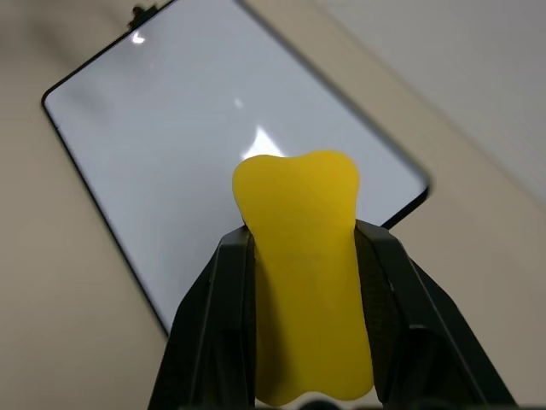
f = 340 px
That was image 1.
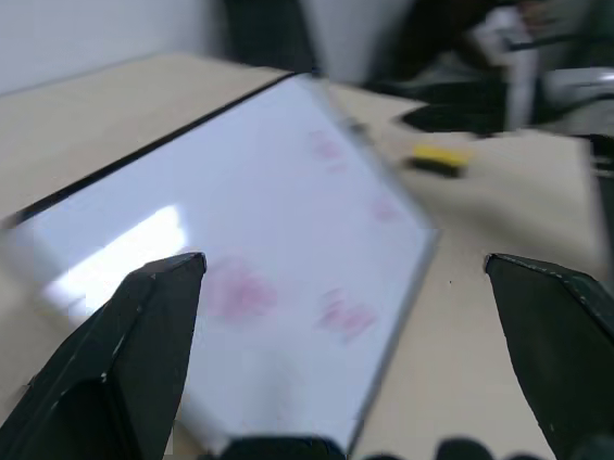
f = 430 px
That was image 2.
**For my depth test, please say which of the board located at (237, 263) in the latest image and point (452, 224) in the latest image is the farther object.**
point (452, 224) in the latest image

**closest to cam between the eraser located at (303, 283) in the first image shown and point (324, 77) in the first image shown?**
the eraser located at (303, 283) in the first image shown

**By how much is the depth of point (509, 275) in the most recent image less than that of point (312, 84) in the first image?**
15 cm

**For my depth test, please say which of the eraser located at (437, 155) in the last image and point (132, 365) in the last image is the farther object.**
the eraser located at (437, 155) in the last image

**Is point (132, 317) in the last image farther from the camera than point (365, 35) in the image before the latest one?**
no

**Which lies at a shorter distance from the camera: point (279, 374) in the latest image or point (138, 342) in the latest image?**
point (138, 342) in the latest image

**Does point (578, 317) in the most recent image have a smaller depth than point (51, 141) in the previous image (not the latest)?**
yes

